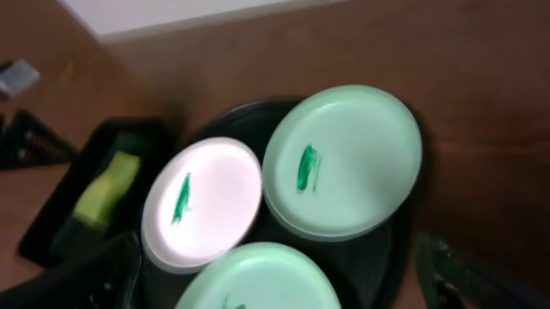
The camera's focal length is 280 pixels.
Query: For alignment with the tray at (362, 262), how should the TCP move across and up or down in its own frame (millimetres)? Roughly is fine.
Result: 89 to the right, 143 down
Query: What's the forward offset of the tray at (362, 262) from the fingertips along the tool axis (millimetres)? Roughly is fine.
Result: 136
